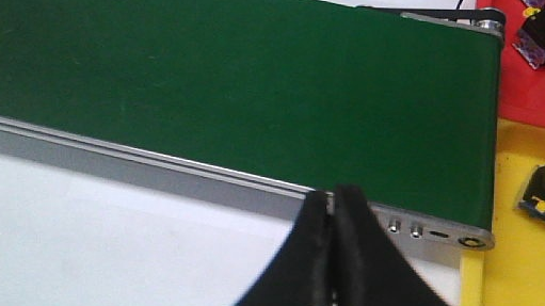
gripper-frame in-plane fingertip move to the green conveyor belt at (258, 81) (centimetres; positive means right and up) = -5, -5
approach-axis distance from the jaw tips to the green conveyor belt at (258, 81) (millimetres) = 239
